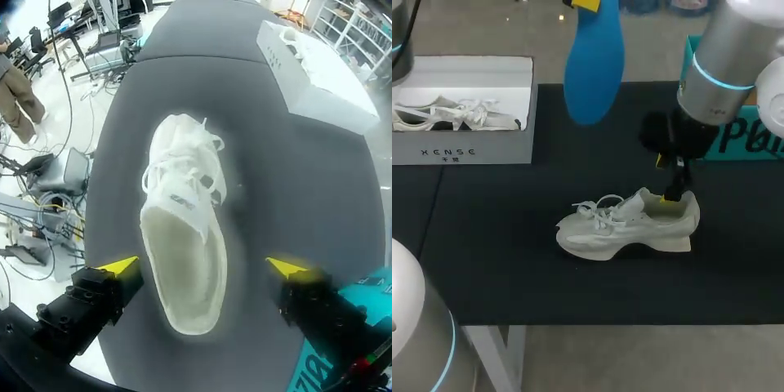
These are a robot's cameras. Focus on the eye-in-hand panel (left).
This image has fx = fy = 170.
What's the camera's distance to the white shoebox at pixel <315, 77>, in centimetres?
About 22.0 centimetres.
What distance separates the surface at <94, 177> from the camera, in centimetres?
About 27.5 centimetres.
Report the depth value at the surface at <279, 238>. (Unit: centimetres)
About 24.8 centimetres.
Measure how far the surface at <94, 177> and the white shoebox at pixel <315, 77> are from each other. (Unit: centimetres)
About 47.0 centimetres.
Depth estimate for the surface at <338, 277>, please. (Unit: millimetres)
About 225 millimetres.
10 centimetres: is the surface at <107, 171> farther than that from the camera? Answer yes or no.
Yes.
